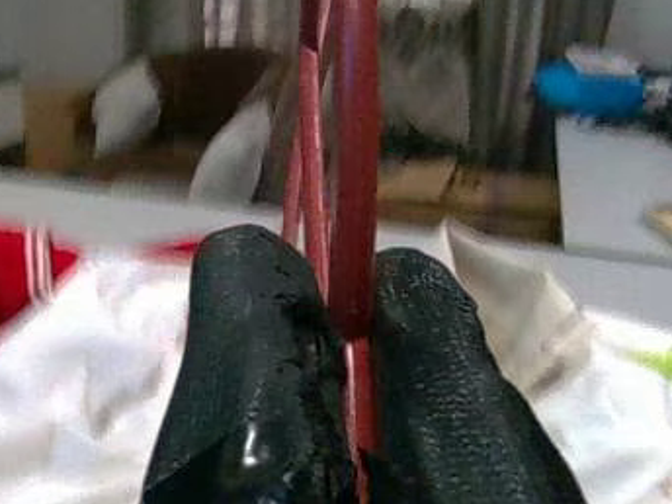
Estimate how far the surface at [542, 327] lies from the surface at [647, 227] in the physical scene. Report lengths in centimeters. Tell me briefly.
Answer: The surface at [542, 327] lies at a distance from the surface at [647, 227] of about 57.7 cm.
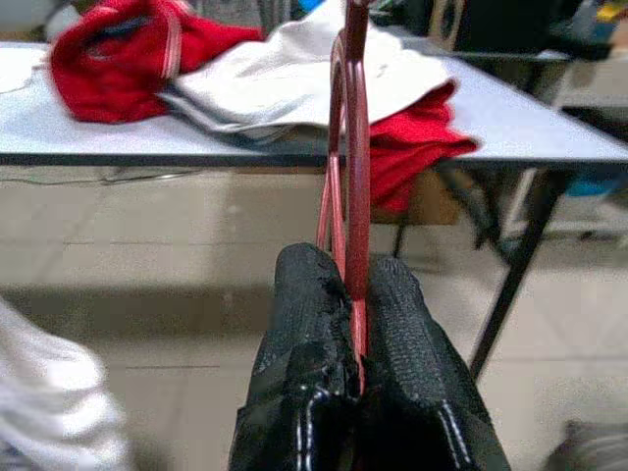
Estimate how far the surface at [451, 169] lies from the surface at [463, 149] in the physical scene. Report lengths in centimeters. Tell me briefly.
Answer: The surface at [451, 169] lies at a distance from the surface at [463, 149] of about 2.9 cm.
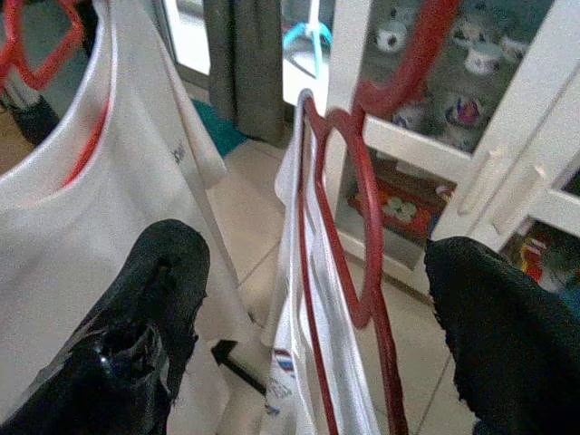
Estimate how far the surface at [134, 51] lies from the surface at [207, 146] in the physical scene. Report lengths in centimeters. Tell me briefly.
Answer: The surface at [134, 51] lies at a distance from the surface at [207, 146] of about 16.1 cm.
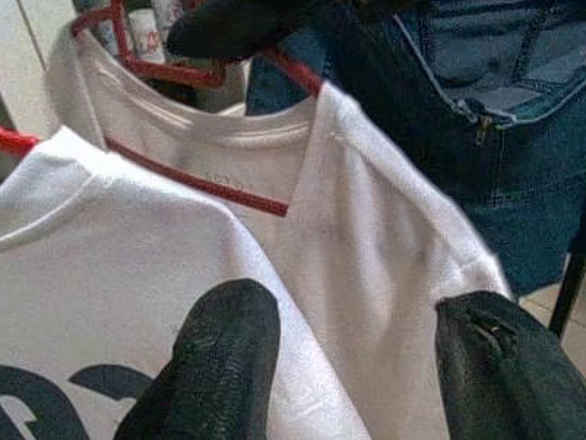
Estimate how far the surface at [94, 401] lies from the surface at [70, 222] in the physical scene. Report lengths in centimeters. Tell me briefly.
Answer: The surface at [94, 401] lies at a distance from the surface at [70, 222] of about 10.9 cm.
